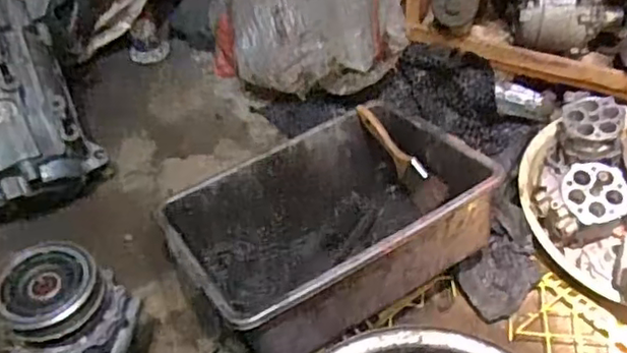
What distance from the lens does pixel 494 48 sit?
1.067 m

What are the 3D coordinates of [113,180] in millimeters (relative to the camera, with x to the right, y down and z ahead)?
(-318, 9, 1091)

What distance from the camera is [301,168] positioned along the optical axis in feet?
3.183

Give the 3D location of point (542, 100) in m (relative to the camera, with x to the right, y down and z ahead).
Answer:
(0.378, -0.126, 1.032)

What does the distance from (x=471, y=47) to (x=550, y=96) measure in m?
0.156

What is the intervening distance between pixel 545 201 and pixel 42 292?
2.099ft

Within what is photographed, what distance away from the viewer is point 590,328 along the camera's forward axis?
32.50 inches

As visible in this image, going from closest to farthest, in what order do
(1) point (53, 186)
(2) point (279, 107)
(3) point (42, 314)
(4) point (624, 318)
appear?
(3) point (42, 314) < (4) point (624, 318) < (1) point (53, 186) < (2) point (279, 107)

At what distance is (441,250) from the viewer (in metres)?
0.802

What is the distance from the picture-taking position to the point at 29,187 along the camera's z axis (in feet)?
3.189

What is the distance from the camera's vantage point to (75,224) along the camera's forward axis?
1.038m

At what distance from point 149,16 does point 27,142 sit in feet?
1.325

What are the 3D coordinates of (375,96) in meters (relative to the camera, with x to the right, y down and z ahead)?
(0.106, -0.134, 1.085)

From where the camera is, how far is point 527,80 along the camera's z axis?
1.046m

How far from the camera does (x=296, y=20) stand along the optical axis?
1.107 metres

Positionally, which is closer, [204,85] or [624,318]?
[624,318]

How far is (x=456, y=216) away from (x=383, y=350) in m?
0.196

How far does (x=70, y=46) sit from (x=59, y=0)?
0.078m

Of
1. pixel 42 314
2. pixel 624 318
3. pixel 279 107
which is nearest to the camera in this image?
pixel 42 314

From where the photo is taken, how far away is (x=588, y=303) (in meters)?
0.846

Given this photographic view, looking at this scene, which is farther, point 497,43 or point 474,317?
point 497,43

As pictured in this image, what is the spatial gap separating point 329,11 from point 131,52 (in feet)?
1.293

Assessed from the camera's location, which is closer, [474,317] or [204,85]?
[474,317]
